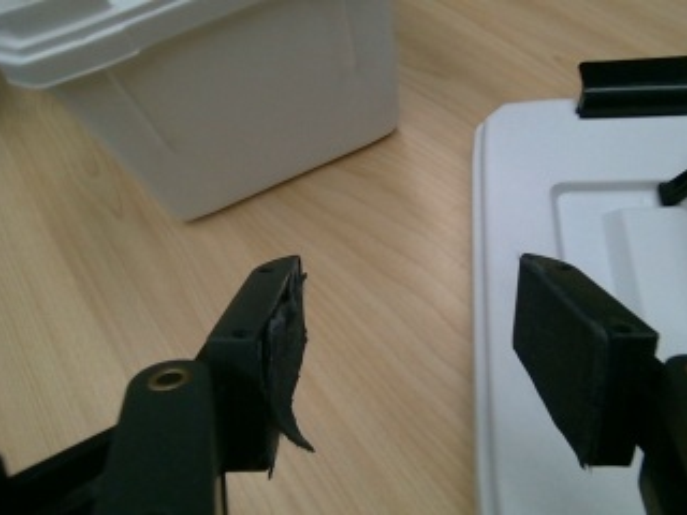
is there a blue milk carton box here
no
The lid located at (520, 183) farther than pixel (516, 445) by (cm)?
5.4
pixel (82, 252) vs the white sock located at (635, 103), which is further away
can't see any white sock
